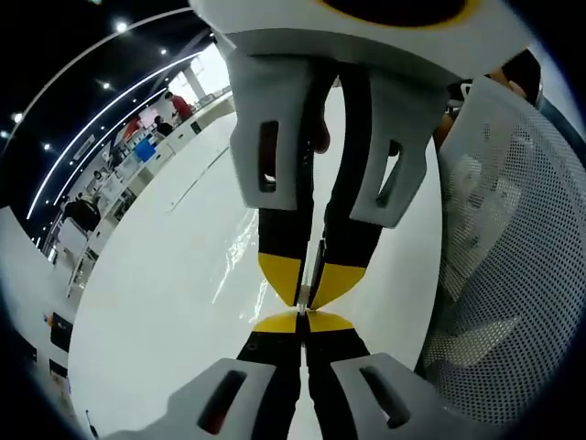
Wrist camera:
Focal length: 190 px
Tell me if the spot at pixel 157,296 is farther away than the spot at pixel 391,258.
1. No
2. Yes
2. Yes
Find the real distance, not the image one, between the spot at pixel 391,258 and the spot at pixel 336,131.
1. 684 millimetres
2. 322 millimetres
3. 1453 millimetres
2. 322 millimetres
please estimate depth for the spot at pixel 222,121
1. 4711 millimetres
2. 975 millimetres
3. 2143 millimetres
4. 10359 millimetres
2. 975 millimetres
From this vantage point, how far off is the spot at pixel 345,326?
1. 124 millimetres
2. 84 millimetres
2. 84 millimetres
Relative to the camera, is the spot at pixel 336,131 nearer than the spot at pixel 186,360?
1. No
2. Yes
1. No
Is the camera more than 170 millimetres away from the spot at pixel 247,150?
1. No
2. Yes
1. No
